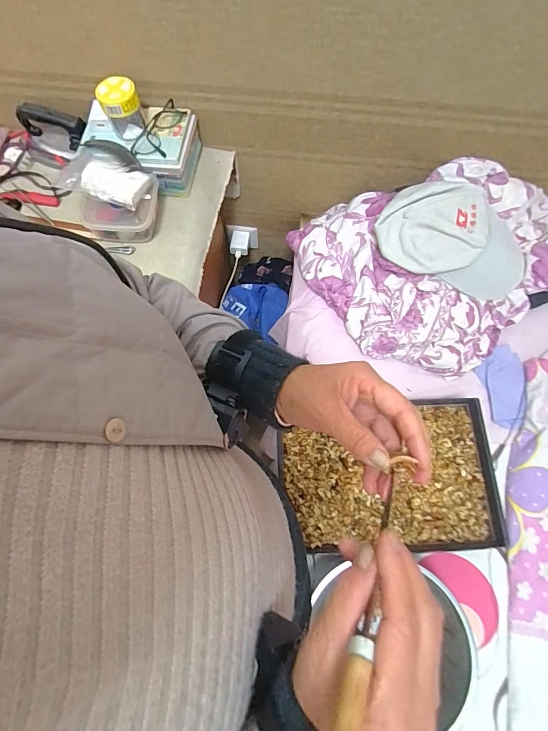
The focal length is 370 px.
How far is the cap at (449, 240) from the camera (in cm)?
70.3
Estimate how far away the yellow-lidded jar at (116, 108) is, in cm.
63.9
